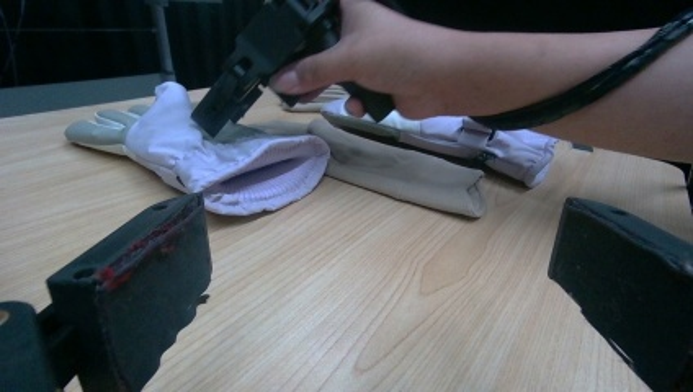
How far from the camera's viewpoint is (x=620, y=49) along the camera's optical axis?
204 millimetres

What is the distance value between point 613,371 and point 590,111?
14.9 centimetres

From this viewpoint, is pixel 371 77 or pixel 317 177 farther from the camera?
pixel 317 177

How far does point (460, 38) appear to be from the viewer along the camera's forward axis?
225 millimetres

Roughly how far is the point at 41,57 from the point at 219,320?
108.8 centimetres

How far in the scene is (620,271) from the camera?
0.073 meters

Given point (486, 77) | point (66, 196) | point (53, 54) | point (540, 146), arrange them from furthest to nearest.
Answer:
point (53, 54)
point (540, 146)
point (66, 196)
point (486, 77)

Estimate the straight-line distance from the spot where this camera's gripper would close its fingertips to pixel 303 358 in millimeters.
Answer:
77

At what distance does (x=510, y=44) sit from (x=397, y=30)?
71 millimetres

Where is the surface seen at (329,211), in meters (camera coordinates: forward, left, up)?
(0.256, 0.012, -0.011)

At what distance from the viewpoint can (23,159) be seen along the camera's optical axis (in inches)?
11.78

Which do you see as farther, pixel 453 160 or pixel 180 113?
pixel 453 160

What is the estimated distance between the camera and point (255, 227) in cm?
23.2

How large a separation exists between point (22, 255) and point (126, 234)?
0.614ft

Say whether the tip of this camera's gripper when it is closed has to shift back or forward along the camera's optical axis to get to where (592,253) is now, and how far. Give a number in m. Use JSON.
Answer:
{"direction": "back", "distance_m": 0.034}

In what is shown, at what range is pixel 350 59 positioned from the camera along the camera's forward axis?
234 millimetres

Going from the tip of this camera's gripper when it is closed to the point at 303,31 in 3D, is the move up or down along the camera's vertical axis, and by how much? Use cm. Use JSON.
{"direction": "up", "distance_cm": 11.4}

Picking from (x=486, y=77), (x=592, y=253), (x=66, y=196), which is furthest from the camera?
(x=66, y=196)

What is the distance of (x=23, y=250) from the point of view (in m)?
0.197

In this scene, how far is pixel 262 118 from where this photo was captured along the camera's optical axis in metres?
0.439

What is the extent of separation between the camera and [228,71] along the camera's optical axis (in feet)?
0.781

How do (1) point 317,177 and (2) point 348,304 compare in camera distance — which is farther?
(1) point 317,177

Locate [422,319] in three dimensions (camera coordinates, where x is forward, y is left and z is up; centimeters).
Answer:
(17.3, -3.7, -6.0)

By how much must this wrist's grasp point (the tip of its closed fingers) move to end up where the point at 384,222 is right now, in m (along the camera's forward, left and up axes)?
(0.134, -0.017, -0.011)

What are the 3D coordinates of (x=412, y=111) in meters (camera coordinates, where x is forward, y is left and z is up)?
(0.258, -0.048, 0.062)

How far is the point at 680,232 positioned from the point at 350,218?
0.806 ft

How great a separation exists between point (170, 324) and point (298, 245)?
0.145 m
